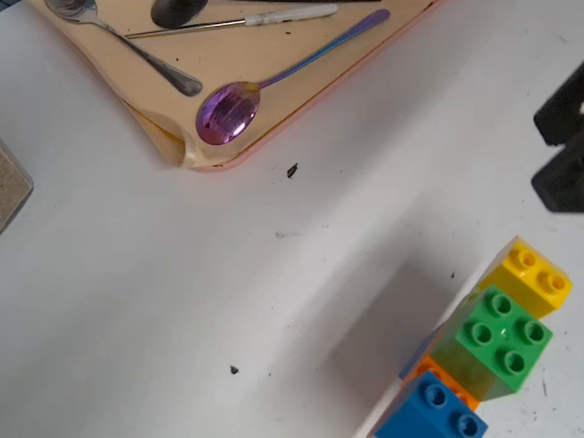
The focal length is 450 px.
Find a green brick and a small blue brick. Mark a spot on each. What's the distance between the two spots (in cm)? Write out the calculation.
Green brick: at (486, 350), depth ≈ 19.0 cm
Small blue brick: at (428, 423), depth ≈ 18.6 cm
Difference across the image ≈ 3.7 cm
Depth difference = 19.0 - 18.6 = 0.4 cm
Straight-line distance = sqrt(difference across the image^2 + depth difference^2) = sqrt(3.7^2 + 0.4^2) = 3.7 cm
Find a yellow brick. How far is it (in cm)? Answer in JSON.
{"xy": [527, 277], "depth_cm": 21.8}
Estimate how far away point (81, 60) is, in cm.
37.5
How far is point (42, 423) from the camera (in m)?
0.255
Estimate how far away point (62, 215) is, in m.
0.312
